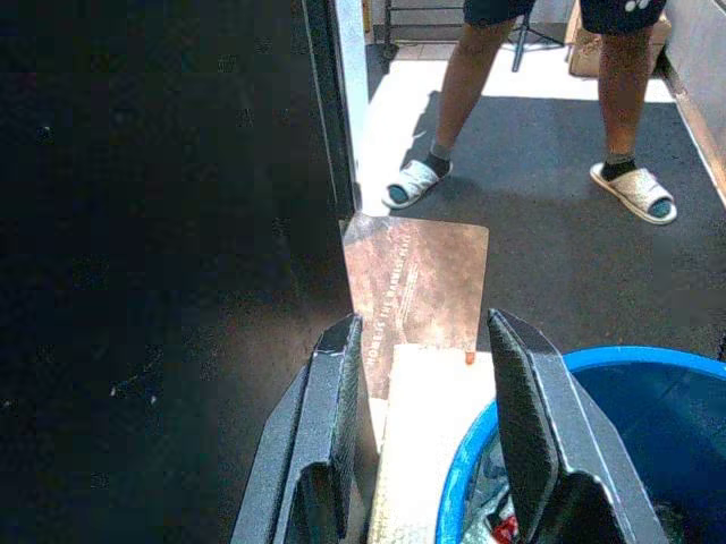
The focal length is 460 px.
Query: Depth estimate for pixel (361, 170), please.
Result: ~125.4 cm
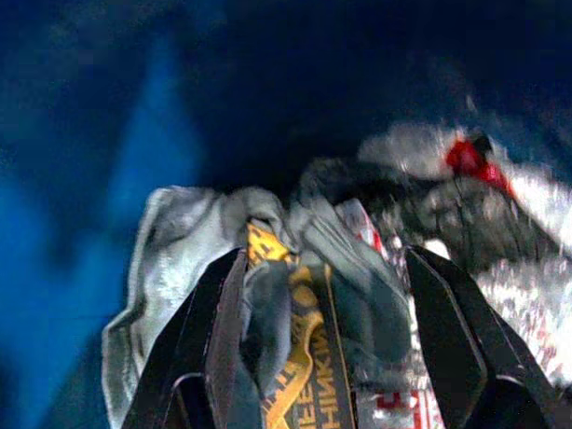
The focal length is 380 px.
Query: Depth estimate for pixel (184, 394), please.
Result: ~8.4 cm
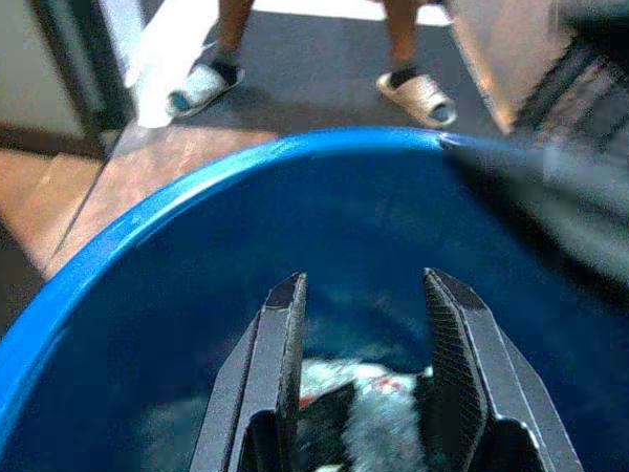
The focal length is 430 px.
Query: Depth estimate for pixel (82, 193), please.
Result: ~88.7 cm
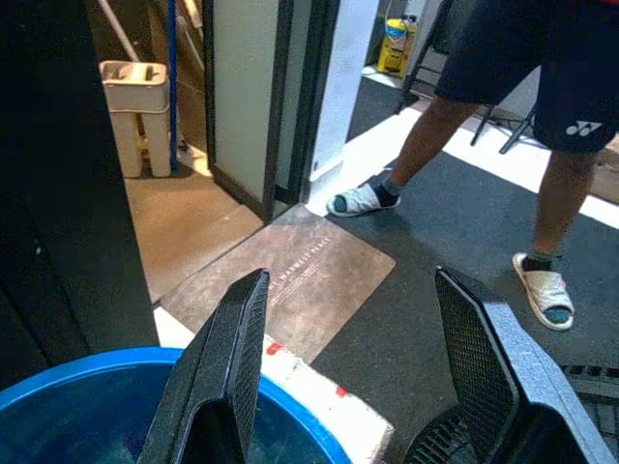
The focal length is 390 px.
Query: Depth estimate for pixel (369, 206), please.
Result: ~124.5 cm
